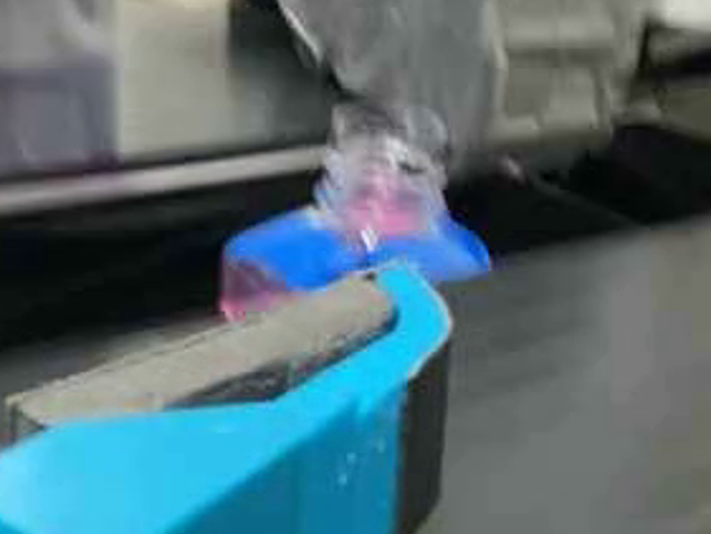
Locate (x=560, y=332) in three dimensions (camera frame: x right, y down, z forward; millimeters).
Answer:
(52, 16, 292)

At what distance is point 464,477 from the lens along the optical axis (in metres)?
0.23

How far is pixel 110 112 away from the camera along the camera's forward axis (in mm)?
364

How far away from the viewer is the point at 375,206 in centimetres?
33.2

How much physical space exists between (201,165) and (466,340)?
15.7 centimetres

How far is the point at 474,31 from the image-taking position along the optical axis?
41.1 centimetres

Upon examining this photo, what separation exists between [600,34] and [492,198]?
427 mm

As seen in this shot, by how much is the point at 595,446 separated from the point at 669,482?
1.6cm

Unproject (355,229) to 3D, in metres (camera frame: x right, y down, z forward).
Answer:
(0.000, -0.011, 0.331)

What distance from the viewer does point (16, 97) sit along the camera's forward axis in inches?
13.54

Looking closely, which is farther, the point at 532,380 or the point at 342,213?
the point at 342,213

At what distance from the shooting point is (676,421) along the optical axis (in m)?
0.26

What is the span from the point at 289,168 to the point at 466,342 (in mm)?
167

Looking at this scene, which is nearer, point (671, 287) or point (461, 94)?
point (671, 287)

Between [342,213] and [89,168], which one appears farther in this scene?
[89,168]

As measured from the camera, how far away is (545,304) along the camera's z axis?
305mm

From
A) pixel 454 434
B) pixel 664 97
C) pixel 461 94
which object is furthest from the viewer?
pixel 664 97

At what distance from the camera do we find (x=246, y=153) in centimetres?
41.5

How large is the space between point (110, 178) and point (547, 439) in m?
0.20

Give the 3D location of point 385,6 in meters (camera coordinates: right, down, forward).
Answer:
(0.013, -0.108, 0.448)

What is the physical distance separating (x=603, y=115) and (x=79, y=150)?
22.1 centimetres

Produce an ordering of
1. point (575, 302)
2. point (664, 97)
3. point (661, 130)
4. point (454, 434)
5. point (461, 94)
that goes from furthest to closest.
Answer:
point (661, 130)
point (664, 97)
point (461, 94)
point (575, 302)
point (454, 434)

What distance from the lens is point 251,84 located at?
1.637 feet
